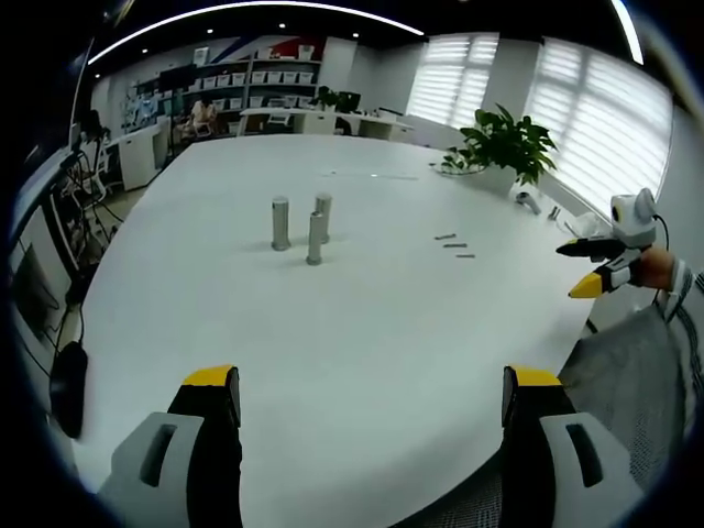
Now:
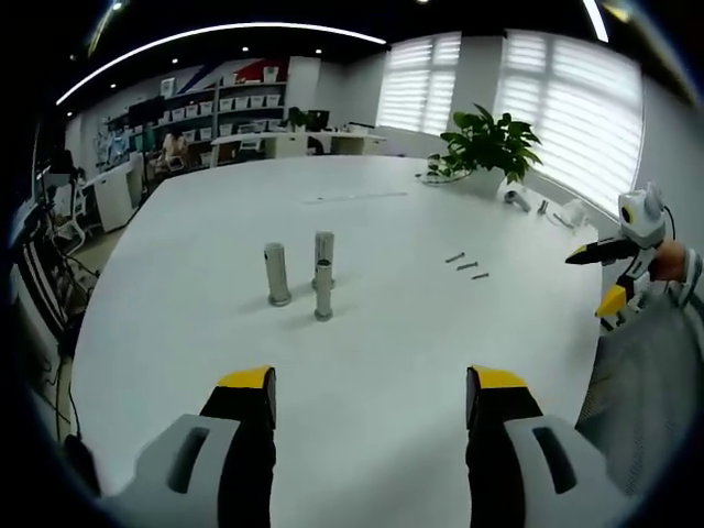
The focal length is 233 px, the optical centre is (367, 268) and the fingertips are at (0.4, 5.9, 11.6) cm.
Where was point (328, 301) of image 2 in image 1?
[318, 249]
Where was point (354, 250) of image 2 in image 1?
[355, 217]
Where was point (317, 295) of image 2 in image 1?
[309, 243]
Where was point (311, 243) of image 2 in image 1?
[313, 203]
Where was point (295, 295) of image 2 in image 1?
[294, 244]
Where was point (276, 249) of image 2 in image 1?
[282, 203]
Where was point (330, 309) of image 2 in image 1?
[320, 256]
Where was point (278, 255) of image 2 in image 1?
[283, 209]
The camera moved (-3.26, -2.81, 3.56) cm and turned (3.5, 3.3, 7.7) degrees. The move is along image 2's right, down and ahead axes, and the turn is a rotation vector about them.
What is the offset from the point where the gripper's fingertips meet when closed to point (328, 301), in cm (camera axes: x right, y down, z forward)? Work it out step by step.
Match in image 1: (318, 249)
Lens distortion: small
Without the rotation = (318, 249) rotated by (-3.5, -3.3, -7.7) degrees = (303, 271)
Shift in y = 271 - 301 = -30 px
Pixels from centre = 271 - 268 = 3 px
Depth = (focal length * move down - pixels from centre * move ahead) / shift = (233 * (-2.81) - 3 * 3.56) / (-30) = (-654.73 - 10.68) / (-30) = -665.41 / (-30) = 22.2 cm
Right of the camera ≈ -3.8 cm
Down from the camera ≈ 3.3 cm
Offset = (right, down, depth) - fingertips = (-3.8, 3.3, 22.2) - (0.4, 5.9, 11.6) = (-4.2, -2.6, 10.6) cm
Between the fingers? no
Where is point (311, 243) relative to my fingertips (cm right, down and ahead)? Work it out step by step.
Match in image 1: (313, 203)
Lens distortion: too large to triangulate
Depth ≈ 33.5 cm
Right of the camera = (x - centre x) * depth / focal length = (311 - 367) * 33.5 / 233 = -8.1 cm
Down from the camera = (y - centre y) * depth / focal length = (243 - 268) * 33.5 / 233 = -3.6 cm
Offset = (right, down, depth) - fingertips = (-8.1, -3.6, 33.5) - (0.4, 5.9, 11.6) = (-8.5, -9.5, 21.9) cm
Between the fingers? no
